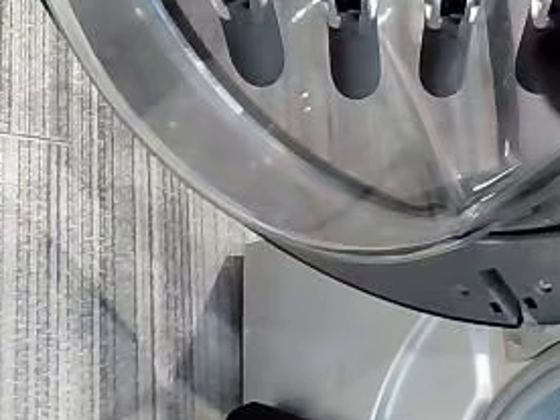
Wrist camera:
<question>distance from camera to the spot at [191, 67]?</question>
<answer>Around 36.0 centimeters.</answer>
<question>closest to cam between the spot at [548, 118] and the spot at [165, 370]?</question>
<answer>The spot at [548, 118].</answer>
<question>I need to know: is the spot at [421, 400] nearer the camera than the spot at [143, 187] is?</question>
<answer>Yes.</answer>
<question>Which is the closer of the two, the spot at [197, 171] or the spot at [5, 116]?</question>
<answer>The spot at [197, 171].</answer>
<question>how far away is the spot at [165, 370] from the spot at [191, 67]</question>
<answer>Around 35.4 centimeters.</answer>
